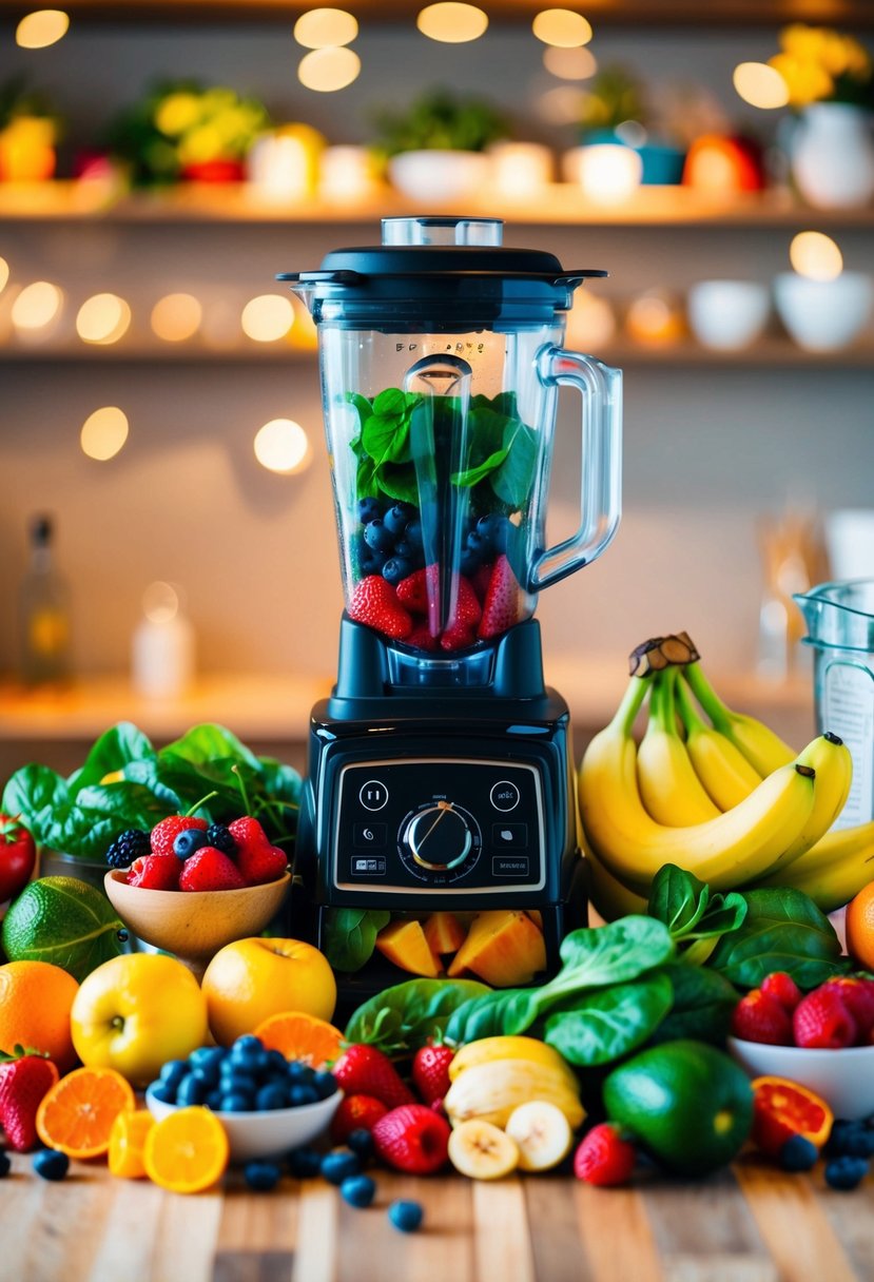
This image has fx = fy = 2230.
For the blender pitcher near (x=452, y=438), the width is 0.17 meters.
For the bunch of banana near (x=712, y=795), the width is 0.19 meters.
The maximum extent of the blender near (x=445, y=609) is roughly 0.44 meters.
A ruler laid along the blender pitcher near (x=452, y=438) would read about 0.28 meters.
